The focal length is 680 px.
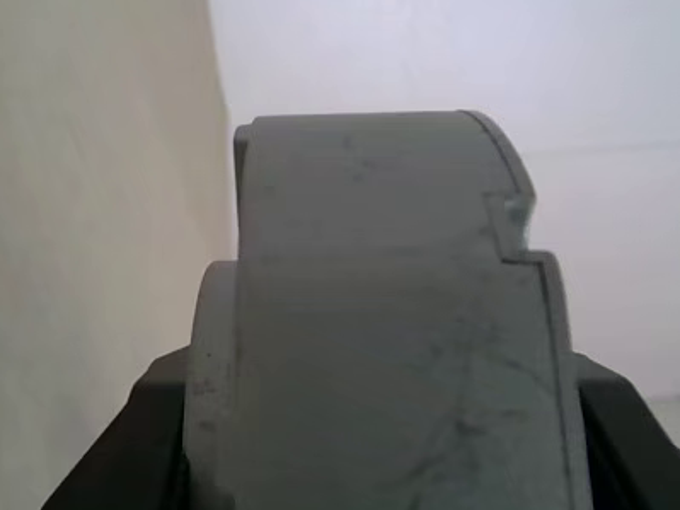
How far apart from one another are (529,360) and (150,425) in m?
0.039

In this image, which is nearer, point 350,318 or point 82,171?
point 350,318

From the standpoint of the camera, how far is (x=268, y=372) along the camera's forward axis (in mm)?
62

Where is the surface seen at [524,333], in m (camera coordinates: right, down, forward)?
(0.018, 0.008, 0.066)

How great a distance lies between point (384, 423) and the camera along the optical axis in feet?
0.199

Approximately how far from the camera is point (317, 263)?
68 mm

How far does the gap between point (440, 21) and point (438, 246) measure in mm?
751

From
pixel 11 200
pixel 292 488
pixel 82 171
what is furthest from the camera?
pixel 82 171

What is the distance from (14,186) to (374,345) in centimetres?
15.2

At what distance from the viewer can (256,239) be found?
0.231ft

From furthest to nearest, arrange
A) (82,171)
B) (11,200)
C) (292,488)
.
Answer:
(82,171) → (11,200) → (292,488)

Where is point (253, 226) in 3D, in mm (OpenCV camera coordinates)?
(-9, -3, 72)

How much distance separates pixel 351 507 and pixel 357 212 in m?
0.031

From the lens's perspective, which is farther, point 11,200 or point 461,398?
point 11,200

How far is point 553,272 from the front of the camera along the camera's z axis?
2.75 inches

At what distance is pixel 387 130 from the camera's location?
0.268 ft

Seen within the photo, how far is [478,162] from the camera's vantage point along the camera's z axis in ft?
0.262

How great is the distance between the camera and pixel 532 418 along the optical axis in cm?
6.2

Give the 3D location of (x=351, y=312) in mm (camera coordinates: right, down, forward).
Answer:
(1, 6, 65)

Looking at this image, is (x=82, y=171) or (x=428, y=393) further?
(x=82, y=171)

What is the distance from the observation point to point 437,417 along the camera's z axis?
6.1 cm

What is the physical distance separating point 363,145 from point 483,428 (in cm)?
3.6
